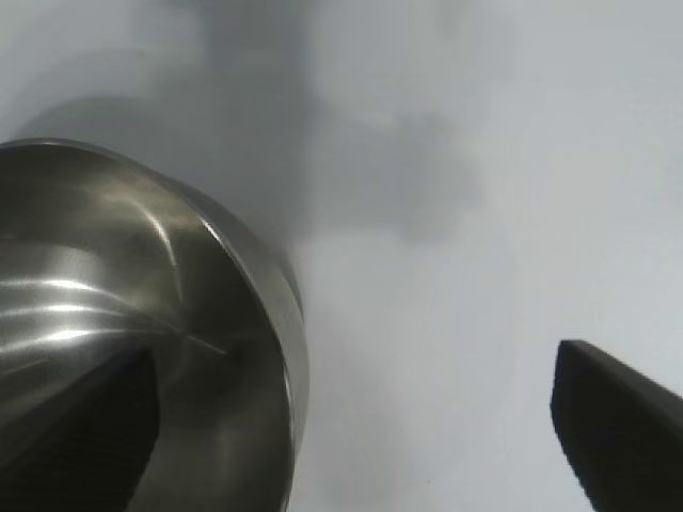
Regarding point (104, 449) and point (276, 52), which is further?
point (276, 52)

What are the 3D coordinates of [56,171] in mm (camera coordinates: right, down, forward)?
(-126, -32, 242)

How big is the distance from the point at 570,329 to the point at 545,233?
0.045 metres

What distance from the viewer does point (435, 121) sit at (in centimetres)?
25.9

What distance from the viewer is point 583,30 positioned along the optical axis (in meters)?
0.242

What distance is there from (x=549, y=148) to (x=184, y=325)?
0.204 meters

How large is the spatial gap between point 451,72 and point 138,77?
16.7cm

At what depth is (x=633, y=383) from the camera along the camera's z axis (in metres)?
0.097

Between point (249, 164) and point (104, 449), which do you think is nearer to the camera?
point (104, 449)

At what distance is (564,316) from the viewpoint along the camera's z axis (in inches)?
9.82

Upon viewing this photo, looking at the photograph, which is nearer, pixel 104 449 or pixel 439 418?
pixel 104 449

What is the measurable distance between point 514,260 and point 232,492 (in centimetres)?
17.2

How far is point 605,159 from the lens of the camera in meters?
0.242

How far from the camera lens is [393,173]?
0.266m

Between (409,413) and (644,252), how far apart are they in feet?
0.426

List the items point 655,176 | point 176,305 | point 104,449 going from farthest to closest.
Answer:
point 176,305, point 655,176, point 104,449

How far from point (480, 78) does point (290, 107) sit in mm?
93

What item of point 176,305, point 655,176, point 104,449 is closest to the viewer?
point 104,449

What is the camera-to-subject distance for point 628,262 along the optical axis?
242 millimetres

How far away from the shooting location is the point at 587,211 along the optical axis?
0.245 meters

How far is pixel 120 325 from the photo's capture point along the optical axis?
11.93 inches

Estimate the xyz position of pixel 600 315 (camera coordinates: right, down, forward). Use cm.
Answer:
(11.4, 3.2, 24.6)

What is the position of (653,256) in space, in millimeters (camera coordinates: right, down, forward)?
(133, 5, 239)
